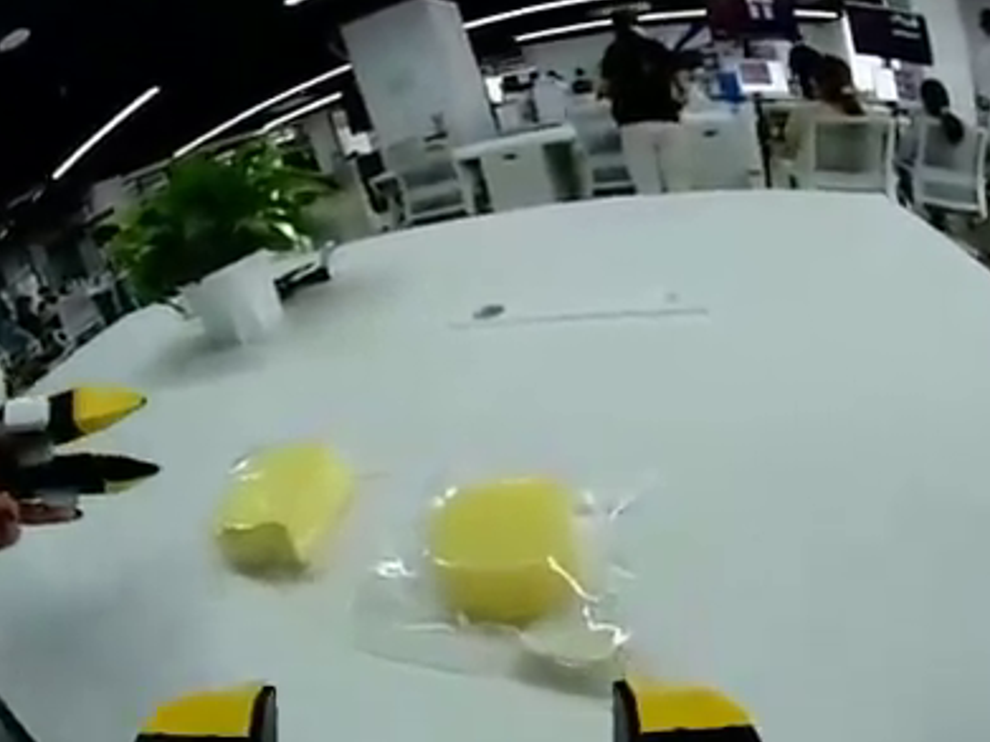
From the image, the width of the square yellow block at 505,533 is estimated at 2.8in.
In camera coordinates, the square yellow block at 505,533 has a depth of 10.5in.
